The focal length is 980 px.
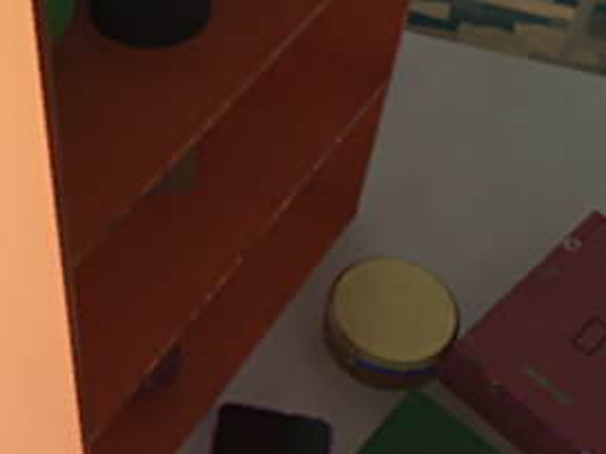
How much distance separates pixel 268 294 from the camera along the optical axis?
2.204ft

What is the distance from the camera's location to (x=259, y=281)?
67.7cm

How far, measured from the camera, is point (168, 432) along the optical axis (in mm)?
602

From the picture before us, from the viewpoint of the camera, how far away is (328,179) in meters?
0.712

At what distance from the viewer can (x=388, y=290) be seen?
650mm
